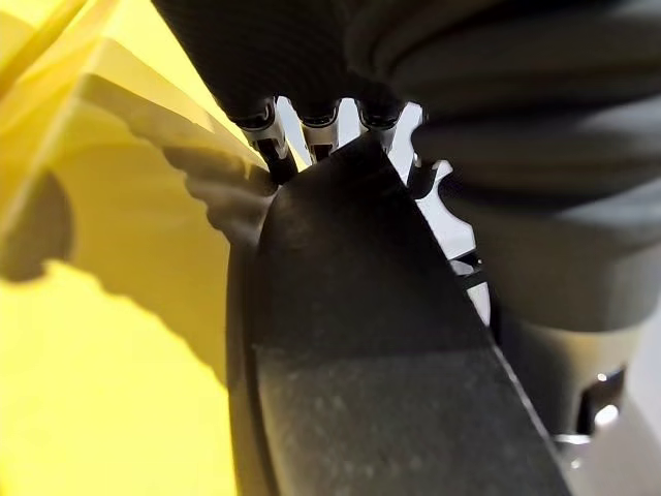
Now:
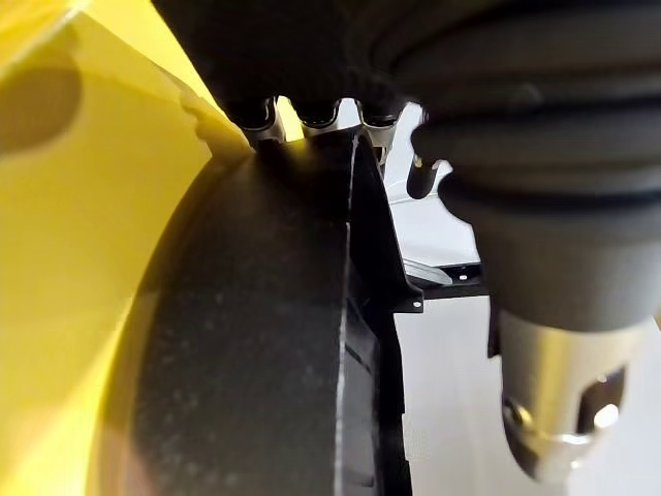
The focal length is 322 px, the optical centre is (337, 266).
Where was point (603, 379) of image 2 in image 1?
on the gripper
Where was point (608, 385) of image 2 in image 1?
on the gripper
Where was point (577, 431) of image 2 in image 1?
on the gripper
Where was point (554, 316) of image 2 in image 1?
on the gripper
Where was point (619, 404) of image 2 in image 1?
on the gripper
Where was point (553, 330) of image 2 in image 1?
on the gripper
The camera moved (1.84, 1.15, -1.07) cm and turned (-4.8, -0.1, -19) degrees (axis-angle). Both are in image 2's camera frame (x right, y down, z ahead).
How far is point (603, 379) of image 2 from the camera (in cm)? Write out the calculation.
Same point in image 1: it moves with the camera, so can't triangulate
Depth ≈ 6.2 cm
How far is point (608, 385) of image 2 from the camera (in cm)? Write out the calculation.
Same point in image 1: it moves with the camera, so can't triangulate
Depth ≈ 6.3 cm
